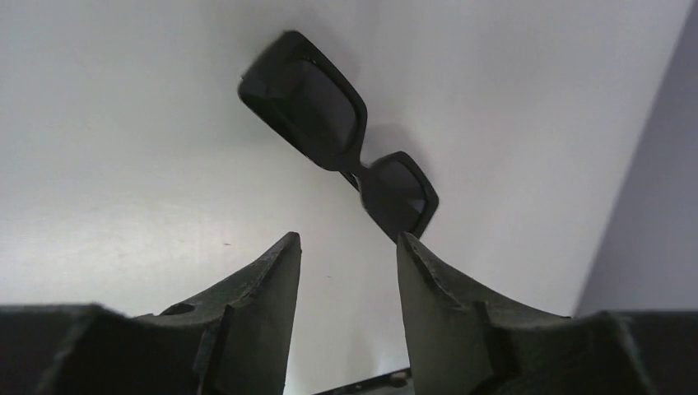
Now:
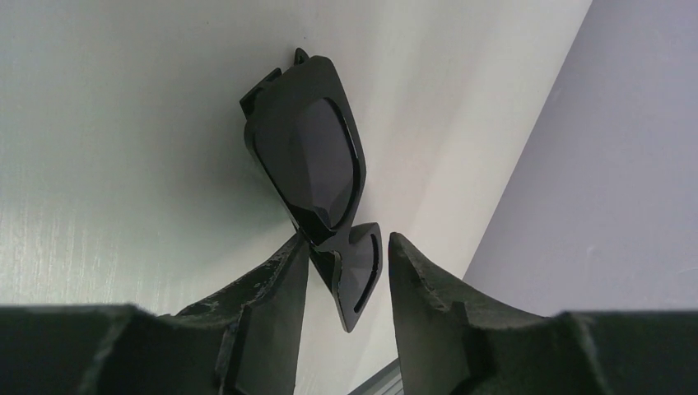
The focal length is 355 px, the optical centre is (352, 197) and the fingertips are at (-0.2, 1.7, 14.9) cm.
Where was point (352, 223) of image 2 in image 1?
[360, 151]
